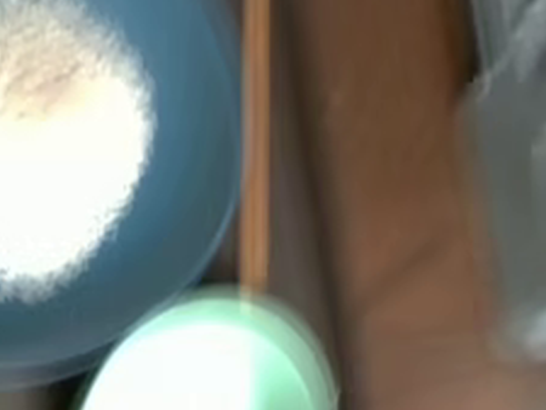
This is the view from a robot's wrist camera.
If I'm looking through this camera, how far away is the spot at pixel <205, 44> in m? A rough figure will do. 0.40 metres
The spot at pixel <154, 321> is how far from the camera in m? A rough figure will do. 0.37 metres
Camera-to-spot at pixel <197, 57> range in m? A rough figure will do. 0.40 metres
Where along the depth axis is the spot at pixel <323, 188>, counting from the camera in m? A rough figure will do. 0.43 metres
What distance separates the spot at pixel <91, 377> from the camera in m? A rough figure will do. 0.35 metres
